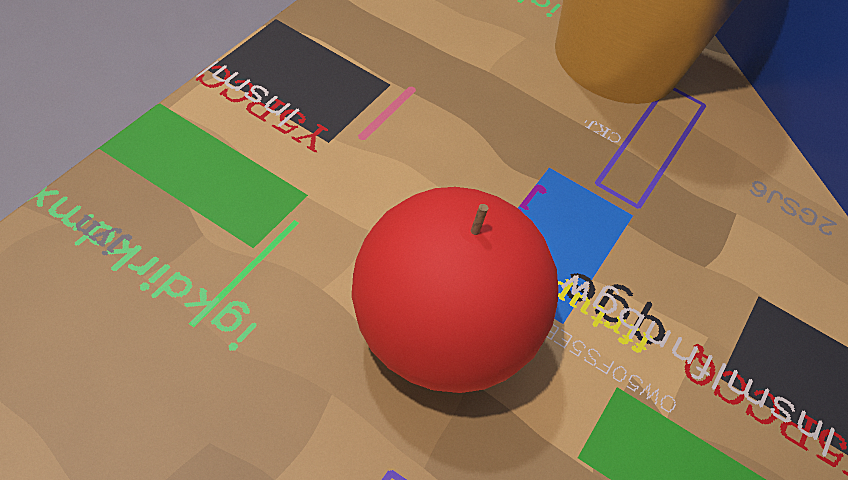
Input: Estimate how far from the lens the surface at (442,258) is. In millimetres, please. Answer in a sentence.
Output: I'd estimate 232 millimetres.
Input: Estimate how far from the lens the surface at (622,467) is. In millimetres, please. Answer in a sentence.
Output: I'd estimate 264 millimetres.
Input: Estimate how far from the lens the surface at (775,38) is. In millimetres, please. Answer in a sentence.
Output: I'd estimate 369 millimetres.
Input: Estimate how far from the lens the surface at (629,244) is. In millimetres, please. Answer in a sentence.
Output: I'd estimate 319 millimetres.
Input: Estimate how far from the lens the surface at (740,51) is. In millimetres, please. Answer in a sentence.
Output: I'd estimate 391 millimetres.
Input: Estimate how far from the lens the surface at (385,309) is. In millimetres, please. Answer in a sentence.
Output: I'd estimate 237 millimetres.
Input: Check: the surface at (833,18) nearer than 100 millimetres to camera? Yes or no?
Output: no
